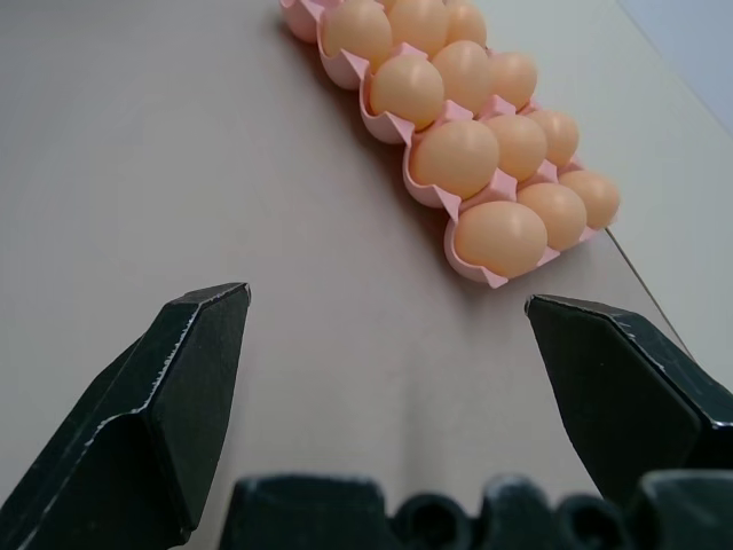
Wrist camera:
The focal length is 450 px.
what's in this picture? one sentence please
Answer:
a pink tray full of light brown eggs sits on a pale surface, with the dark jaws of a gripper in the foreground.
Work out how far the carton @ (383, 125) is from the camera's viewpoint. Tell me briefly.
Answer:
From the lens, the carton @ (383, 125) is about 23.4 centimetres away.
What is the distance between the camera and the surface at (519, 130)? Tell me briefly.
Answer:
The surface at (519, 130) lies at roughly 24.3 centimetres from the camera.
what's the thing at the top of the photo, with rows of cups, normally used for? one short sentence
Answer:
it's used to hold eggs and keep them from breaking.
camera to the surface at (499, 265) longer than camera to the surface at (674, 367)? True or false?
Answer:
True.
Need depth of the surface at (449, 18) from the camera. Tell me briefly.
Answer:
The estimated depth of the surface at (449, 18) from the camera is 27.4 centimetres.
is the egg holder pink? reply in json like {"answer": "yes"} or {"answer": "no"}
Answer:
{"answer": "yes"}
